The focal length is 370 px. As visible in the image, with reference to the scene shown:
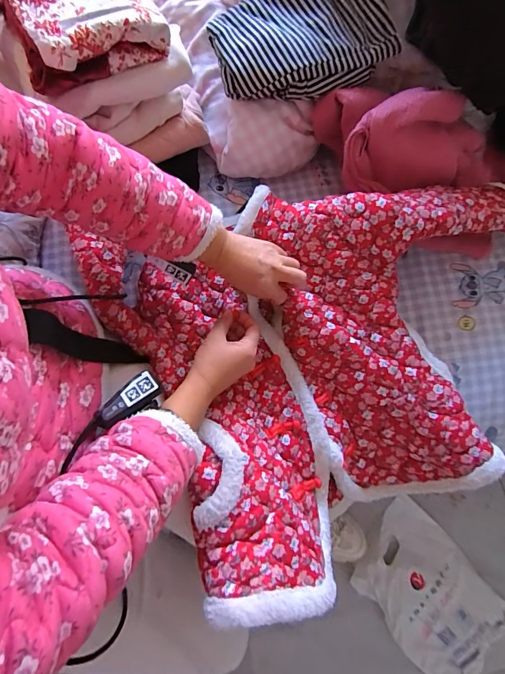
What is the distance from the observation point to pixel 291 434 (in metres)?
0.54

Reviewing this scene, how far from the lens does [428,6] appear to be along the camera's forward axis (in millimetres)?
492

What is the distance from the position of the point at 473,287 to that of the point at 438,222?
194 millimetres

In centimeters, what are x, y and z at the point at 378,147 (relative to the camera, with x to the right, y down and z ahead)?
(19.5, -30.1, 54.2)

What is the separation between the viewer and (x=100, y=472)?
34.3 cm

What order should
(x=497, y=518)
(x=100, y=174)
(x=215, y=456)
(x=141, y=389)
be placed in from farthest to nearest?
(x=497, y=518), (x=215, y=456), (x=141, y=389), (x=100, y=174)

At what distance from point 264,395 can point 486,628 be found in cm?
101.8

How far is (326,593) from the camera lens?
469 millimetres

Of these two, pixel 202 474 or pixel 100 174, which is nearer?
pixel 100 174

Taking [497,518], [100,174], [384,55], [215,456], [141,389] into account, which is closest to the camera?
[100,174]

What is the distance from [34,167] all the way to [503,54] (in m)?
0.71

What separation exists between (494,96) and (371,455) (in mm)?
638

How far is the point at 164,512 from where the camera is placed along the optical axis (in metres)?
0.37

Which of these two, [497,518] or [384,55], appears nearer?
[384,55]

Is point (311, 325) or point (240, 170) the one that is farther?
point (240, 170)

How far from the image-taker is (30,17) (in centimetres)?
38.0

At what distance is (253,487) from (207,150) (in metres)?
0.55

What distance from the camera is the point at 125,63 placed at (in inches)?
17.52

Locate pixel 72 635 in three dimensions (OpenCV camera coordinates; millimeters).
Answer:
(-124, 196, 286)

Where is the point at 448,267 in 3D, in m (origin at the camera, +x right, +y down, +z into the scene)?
(0.339, -0.130, 0.650)

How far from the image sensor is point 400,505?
1135 mm

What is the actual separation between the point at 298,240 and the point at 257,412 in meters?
0.26

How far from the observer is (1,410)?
0.754 ft
